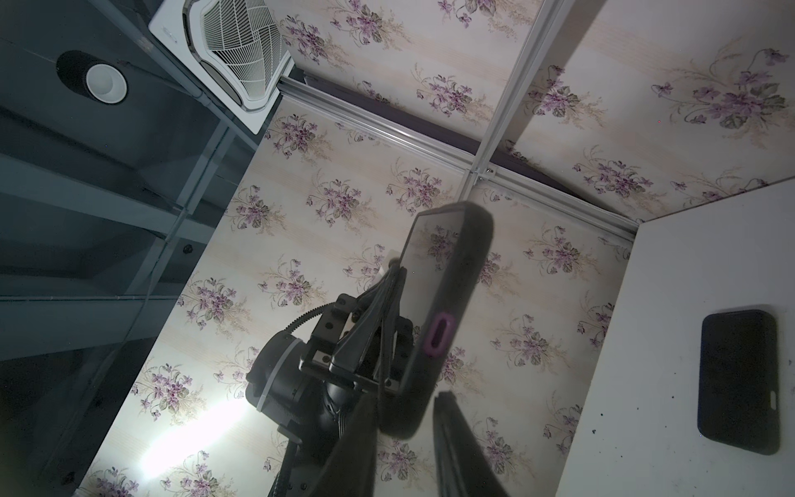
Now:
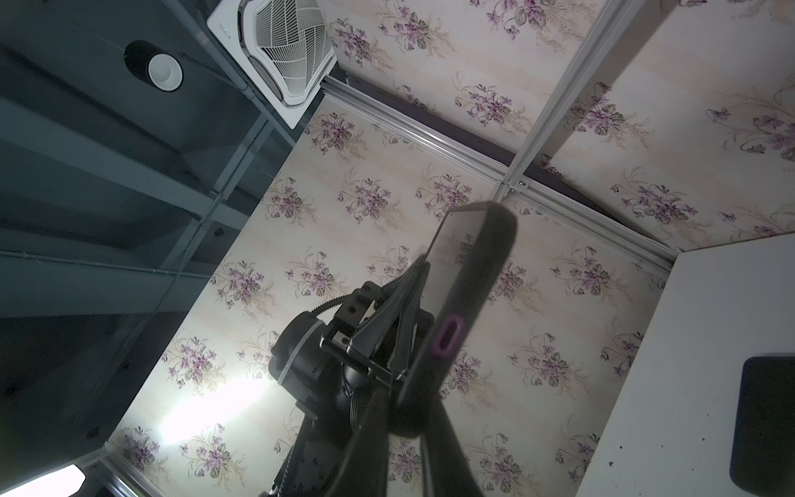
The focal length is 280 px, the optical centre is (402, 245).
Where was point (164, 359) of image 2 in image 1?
[134, 392]
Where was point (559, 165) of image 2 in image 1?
[523, 149]
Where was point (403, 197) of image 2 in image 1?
[374, 195]
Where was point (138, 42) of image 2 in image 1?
[71, 52]
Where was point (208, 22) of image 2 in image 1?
[150, 27]
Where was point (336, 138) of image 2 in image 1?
[299, 141]
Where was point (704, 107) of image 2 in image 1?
[649, 83]
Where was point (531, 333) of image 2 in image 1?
[511, 316]
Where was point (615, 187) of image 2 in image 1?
[577, 166]
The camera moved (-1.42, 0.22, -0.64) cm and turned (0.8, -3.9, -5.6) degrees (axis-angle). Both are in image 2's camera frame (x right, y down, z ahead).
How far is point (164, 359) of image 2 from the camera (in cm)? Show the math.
Same point in image 1: (134, 392)
Lens distortion: small, but non-square pixels can throw off triangulation
Estimated depth ≈ 70.2 cm
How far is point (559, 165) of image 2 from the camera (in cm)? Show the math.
Same point in image 1: (523, 149)
Lens distortion: small
Corrected for the turn = (523, 149) rotated by (-0.8, 3.9, 5.6) degrees = (555, 164)
Parallax in x = 555 − 559 = -4 px, too small to triangulate
Estimated depth ≈ 65.7 cm
